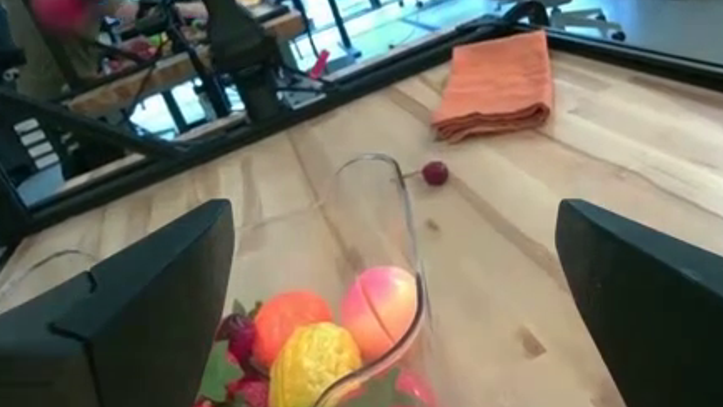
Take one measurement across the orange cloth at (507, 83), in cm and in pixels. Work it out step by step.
Physical size ≈ 12.3 cm
Opposite edges: (442, 94), (552, 76)
Size in pixels = √((552 - 442)² + (94 - 76)²) = 111 px
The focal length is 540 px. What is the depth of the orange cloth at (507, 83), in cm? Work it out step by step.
Distance from the camera = focal length · physical size / size in pixels = 540 · 12.3 / 111 = 59.8 cm
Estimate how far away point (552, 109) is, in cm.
54.1
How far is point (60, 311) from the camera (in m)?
0.062
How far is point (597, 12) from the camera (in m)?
3.503
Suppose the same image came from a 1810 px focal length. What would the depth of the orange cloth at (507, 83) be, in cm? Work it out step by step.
Distance from the camera = focal length · physical size / size in pixels = 1810 · 12.3 / 111 = 200.6 cm
